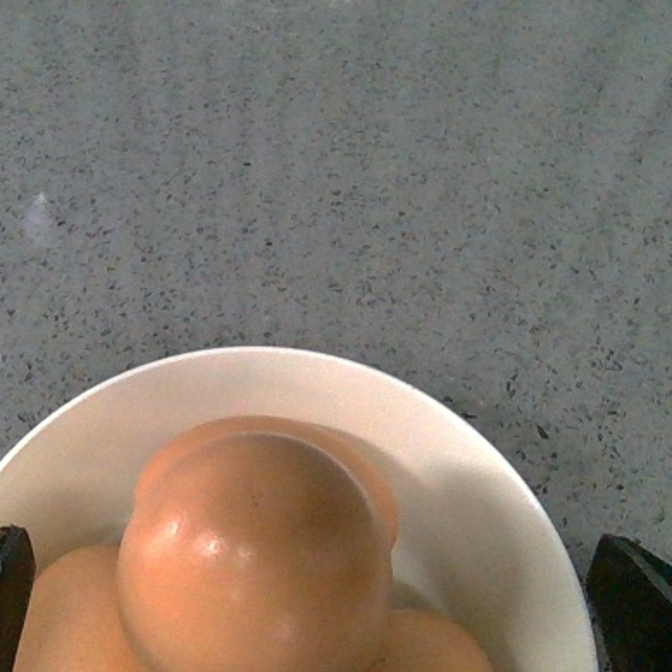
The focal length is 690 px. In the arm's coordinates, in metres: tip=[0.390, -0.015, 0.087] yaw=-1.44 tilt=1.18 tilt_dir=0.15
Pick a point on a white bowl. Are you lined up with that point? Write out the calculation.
White bowl: pixel (479, 555)
Where the gripper would land if it went straight down: (299, 553)
Gap right in the image: about 0.038 m
Gap up in the image: about 0.016 m
Image right, in the arm's axes = (cos(yaw), sin(yaw)) = (cos(-1.44), sin(-1.44)) = (0.130, -0.991)
Image up, in the arm's axes = (-sin(yaw), cos(yaw)) = (0.991, 0.130)
Move = gap right * image right + gap up * image up = 0.038 * (0.130, -0.991) + 0.016 * (0.991, 0.130) = (0.021, -0.036) m
New position = tip + move = (0.390, -0.015) + (0.021, -0.036) = (0.411, -0.051) m
Distance to move = sqrt(0.021^2 + (-0.036)^2) = 0.042 m
Lined up (within 0.02 m)? 0.042 >= 0.02, so no
